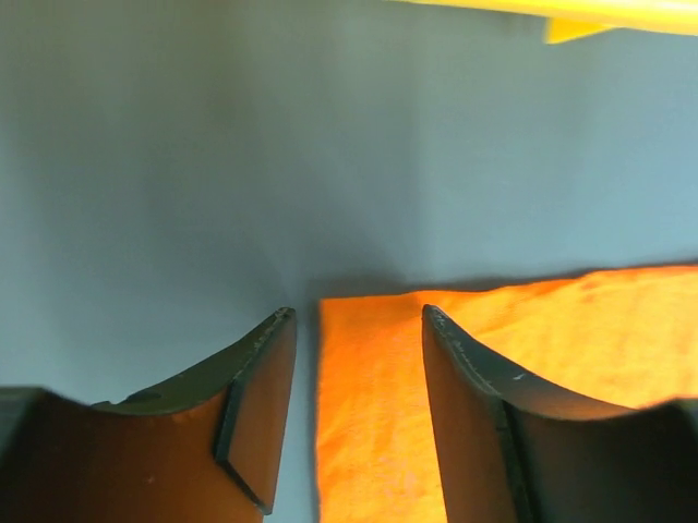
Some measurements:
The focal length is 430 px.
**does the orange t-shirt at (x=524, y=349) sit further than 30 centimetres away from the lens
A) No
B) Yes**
A

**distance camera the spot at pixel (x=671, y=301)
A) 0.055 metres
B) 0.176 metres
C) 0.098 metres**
B

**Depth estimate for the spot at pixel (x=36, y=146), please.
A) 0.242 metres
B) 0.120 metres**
B

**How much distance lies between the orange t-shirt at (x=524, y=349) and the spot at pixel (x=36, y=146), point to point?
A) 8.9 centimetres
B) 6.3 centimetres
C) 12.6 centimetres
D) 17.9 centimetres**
D

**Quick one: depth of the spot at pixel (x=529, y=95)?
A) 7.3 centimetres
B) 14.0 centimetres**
B

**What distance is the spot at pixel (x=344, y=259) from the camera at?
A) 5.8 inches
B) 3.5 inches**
A

